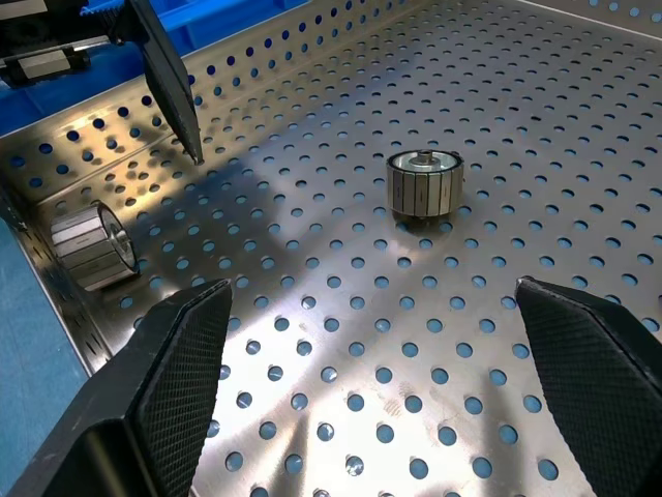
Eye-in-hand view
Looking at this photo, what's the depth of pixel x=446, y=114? Approximately 10.1 in.
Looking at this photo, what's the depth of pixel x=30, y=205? Approximately 9.1 in.
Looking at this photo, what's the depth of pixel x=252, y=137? Approximately 10.2 in.
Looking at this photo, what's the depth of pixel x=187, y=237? Approximately 8.3 in.
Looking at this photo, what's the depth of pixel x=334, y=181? Approximately 8.9 in.
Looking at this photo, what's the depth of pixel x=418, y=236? Approximately 7.8 in.
